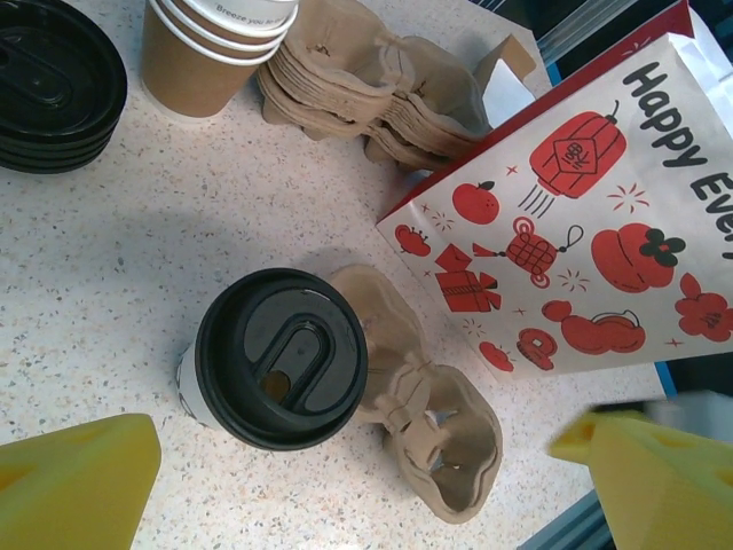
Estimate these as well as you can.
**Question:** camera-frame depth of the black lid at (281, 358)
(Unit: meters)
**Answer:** Roughly 0.205 metres from the viewpoint.

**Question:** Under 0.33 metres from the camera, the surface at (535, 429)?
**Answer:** No.

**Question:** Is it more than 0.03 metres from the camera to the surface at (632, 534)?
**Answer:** Yes.

